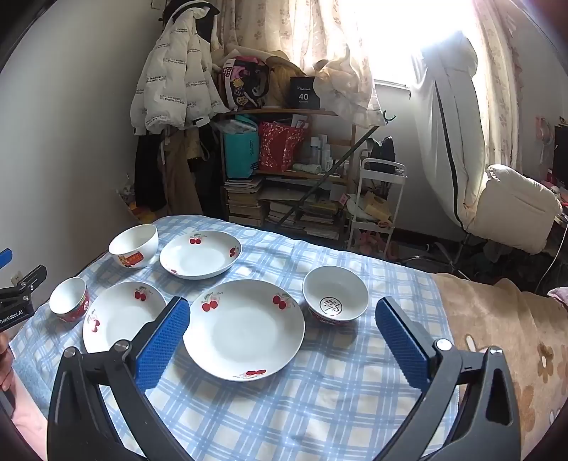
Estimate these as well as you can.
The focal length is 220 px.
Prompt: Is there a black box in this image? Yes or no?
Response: Yes.

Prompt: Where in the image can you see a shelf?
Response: 284,111

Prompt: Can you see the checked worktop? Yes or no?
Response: Yes.

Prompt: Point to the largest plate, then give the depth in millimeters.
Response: 243,330, 325 mm

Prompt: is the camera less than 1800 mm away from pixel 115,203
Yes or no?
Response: Yes.

